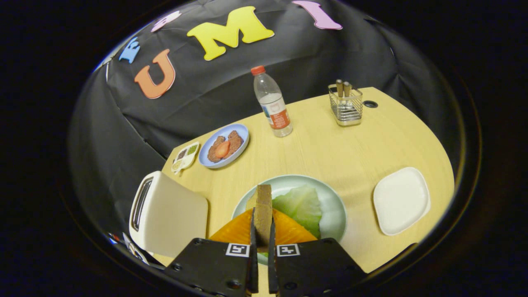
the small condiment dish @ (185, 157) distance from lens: 19 inches
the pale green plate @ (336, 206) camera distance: 7 inches
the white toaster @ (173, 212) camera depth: 7 inches
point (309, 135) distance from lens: 14 inches
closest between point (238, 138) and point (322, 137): Point (322, 137)
